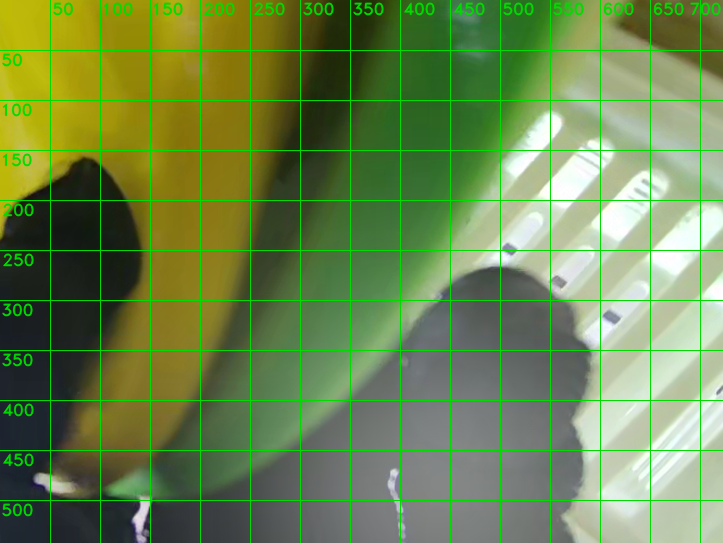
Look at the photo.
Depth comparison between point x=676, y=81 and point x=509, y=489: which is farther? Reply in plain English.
Point x=676, y=81 is deeper.
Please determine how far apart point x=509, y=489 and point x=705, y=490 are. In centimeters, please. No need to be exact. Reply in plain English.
Best guess: 17 cm.
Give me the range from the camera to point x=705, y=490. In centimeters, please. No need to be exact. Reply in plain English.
About 23 cm from the camera.
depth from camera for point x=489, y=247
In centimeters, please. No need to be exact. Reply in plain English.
It's roughly 25 cm from the lens.
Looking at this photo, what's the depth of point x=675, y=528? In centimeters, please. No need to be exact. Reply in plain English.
Roughly 23 cm from the viewpoint.
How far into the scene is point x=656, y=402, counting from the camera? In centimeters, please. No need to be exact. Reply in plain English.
About 23 cm from the camera.
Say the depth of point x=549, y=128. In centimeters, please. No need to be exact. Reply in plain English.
It's roughly 25 cm from the lens.
